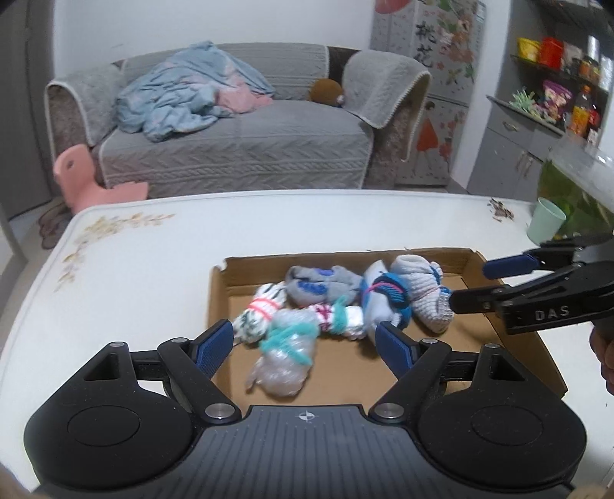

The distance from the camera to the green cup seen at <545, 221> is 0.418 metres.
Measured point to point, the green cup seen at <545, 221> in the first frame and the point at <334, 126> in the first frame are 0.898 metres apart.
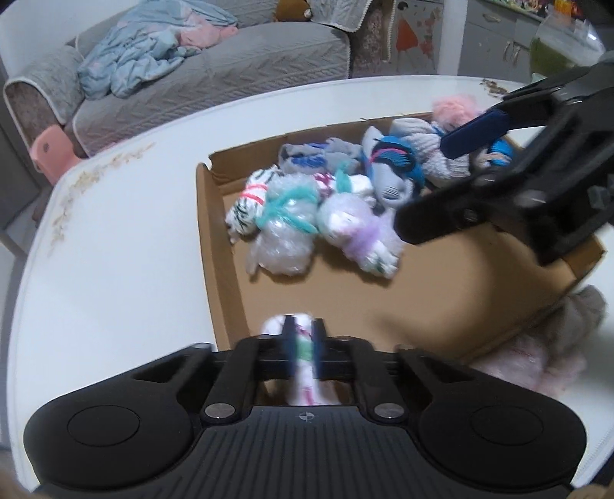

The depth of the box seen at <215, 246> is 0.187 metres.
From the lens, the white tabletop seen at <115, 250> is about 0.250 metres away.
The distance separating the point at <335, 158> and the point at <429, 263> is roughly 0.120 metres.
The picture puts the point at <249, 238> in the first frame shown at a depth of 0.383 metres.
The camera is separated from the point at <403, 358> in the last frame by 0.088 metres.
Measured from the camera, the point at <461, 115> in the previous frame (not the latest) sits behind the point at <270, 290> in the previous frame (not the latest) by 1.060 metres.
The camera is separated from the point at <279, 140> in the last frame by 0.250 metres.
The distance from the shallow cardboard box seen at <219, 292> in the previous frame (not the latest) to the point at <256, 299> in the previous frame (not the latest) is 0.038 metres.
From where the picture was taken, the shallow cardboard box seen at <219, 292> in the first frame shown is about 0.248 metres away.
